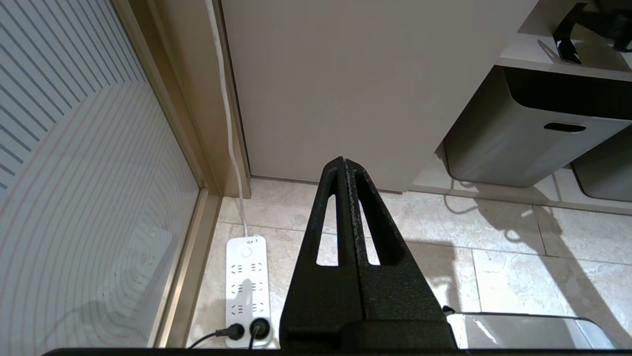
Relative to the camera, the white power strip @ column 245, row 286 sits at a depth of 68.9 cm.
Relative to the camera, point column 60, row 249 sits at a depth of 30.3 cm.
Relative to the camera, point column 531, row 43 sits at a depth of 50.6 cm.
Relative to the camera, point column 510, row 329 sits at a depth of 47.5 cm.
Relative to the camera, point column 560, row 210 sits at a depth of 87.7 cm.
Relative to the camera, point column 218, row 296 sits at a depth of 70.9 cm.
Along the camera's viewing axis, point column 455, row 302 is 73.7 cm out.
